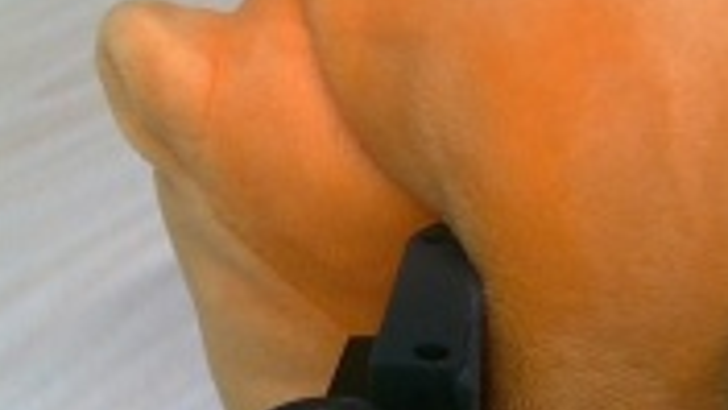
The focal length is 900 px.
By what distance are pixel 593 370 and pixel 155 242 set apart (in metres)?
0.177

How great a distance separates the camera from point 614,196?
0.276 feet

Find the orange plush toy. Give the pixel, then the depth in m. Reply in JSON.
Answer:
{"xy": [622, 167], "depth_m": 0.084}

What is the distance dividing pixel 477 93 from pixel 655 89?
0.70 inches

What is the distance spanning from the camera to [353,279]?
4.49 inches

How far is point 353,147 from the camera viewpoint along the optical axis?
10.5cm

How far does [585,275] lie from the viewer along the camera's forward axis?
0.085 metres

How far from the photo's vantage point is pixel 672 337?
8.4 centimetres

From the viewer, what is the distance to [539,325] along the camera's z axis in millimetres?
87

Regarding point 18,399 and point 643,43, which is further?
point 18,399

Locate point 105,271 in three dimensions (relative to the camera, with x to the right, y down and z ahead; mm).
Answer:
(-64, 17, 242)

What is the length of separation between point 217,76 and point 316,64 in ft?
0.044

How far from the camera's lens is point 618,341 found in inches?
3.35

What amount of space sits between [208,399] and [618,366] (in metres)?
0.149

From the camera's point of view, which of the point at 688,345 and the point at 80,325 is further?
the point at 80,325

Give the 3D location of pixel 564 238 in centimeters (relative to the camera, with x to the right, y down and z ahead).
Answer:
(2.0, 0.3, 8.5)

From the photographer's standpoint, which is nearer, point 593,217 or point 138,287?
point 593,217

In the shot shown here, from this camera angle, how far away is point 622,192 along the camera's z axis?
8.4cm
